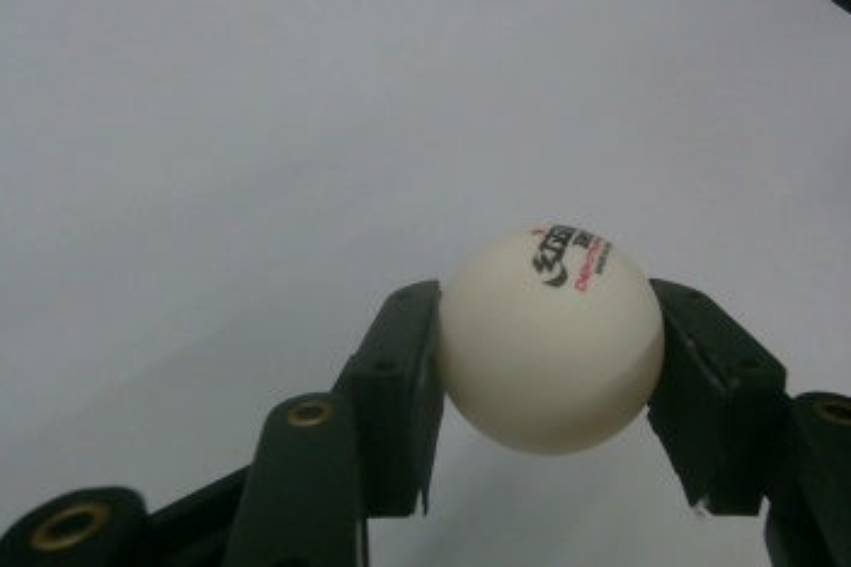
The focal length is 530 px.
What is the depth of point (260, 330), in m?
0.168
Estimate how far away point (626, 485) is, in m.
0.171
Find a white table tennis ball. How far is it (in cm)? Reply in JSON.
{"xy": [551, 321], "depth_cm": 6.8}
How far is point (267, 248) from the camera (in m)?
0.184
